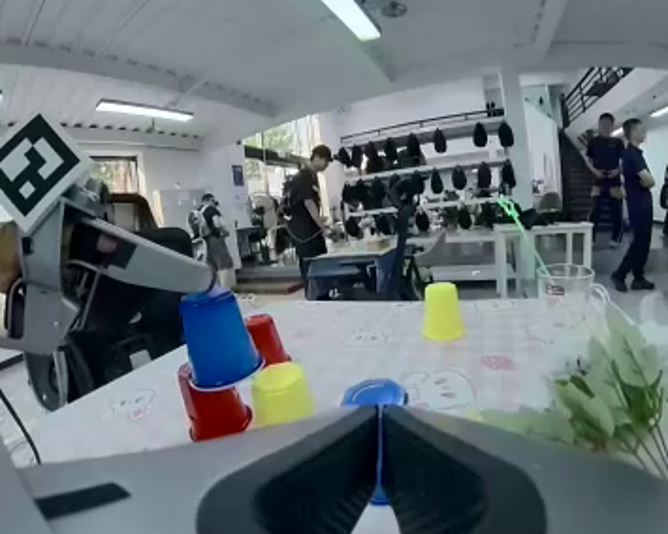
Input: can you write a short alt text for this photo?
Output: a robot gripper reaches over a table of colorful plastic cups in a busy workshop.
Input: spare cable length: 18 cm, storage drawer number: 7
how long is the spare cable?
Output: 18 cm
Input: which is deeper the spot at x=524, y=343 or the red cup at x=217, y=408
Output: the spot at x=524, y=343
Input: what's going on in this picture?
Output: a gripper is held over a table with red, blue and yellow cups, a clear glass and some green leaves, while people stand around a bright workshop in the background.
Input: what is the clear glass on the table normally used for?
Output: it's normally used for holding drinks.
